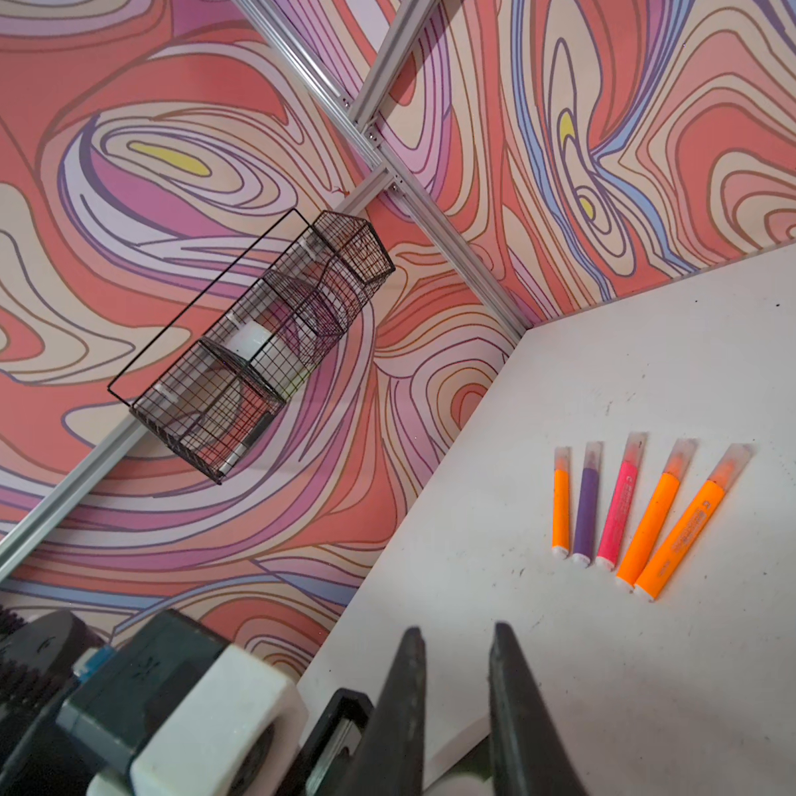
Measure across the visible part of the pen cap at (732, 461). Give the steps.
Physical size ~ 3.7 cm
Opposite edges: (717, 485), (744, 445)
Apparent size = sqrt((744 - 717)**2 + (485 - 445)**2) = 48 px
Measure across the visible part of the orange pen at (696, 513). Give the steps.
Physical size ~ 13.4 cm
Opposite edges: (642, 596), (743, 445)
Apparent size = sqrt((743 - 642)**2 + (596 - 445)**2) = 182 px
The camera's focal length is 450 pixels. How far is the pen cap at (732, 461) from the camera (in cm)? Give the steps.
Distance = focal length * physical size / apparent size = 450 * 3.7 / 48 = 34.7 cm
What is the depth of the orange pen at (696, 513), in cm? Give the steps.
Distance = focal length * physical size / apparent size = 450 * 13.4 / 182 = 33.1 cm
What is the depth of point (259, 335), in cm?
53.5
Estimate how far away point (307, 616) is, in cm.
68.8
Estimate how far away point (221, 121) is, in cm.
68.0
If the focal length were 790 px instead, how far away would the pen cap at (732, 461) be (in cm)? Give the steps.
Distance = focal length * physical size / apparent size = 790 * 3.7 / 48 = 60.9 cm
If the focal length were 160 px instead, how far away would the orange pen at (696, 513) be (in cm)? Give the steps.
Distance = focal length * physical size / apparent size = 160 * 13.4 / 182 = 11.8 cm
